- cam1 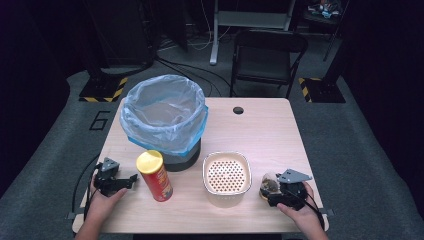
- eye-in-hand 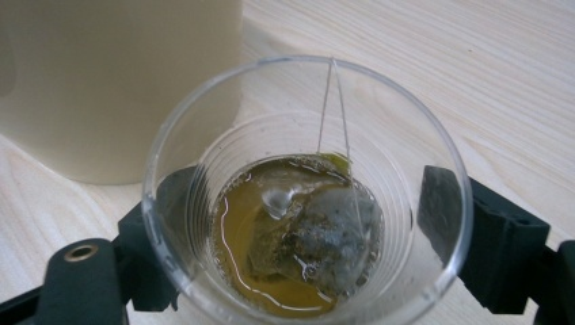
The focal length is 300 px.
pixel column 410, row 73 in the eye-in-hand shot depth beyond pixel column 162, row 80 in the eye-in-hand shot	10.7 cm
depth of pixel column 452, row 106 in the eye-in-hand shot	20.7 cm
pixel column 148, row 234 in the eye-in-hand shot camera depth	6.7 cm
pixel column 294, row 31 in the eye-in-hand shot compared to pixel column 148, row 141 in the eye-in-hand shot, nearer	Pixel column 148, row 141 in the eye-in-hand shot
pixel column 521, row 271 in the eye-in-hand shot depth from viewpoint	6.4 cm
